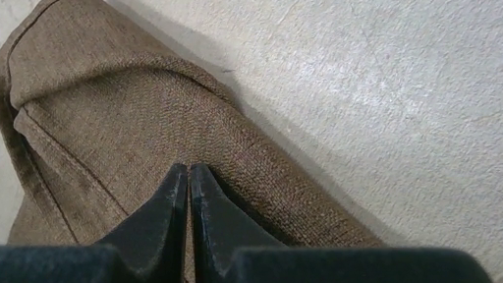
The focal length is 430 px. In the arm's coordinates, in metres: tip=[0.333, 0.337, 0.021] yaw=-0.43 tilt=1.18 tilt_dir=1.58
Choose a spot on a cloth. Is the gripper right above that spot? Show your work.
Cloth: at (111, 111)
Where the gripper would land: (208, 172)
Gap right in the image ~ -0.044 m
Gap up in the image ~ 0.025 m
Image right, in the arm's axes = (cos(yaw), sin(yaw)) = (cos(-0.43), sin(-0.43)) = (0.909, -0.417)
Image up, in the arm's axes = (-sin(yaw), cos(yaw)) = (0.417, 0.909)
Move = gap right * image right + gap up * image up = -0.044 * (0.909, -0.417) + 0.025 * (0.417, 0.909) = (-0.030, 0.041) m
New position = tip + move = (0.333, 0.337) + (-0.030, 0.041) = (0.303, 0.378) m
Length of the move = sqrt((-0.030)**2 + 0.041**2) = 0.051 m
Lined up (within 0.02 m)? 0.051 >= 0.02, so no
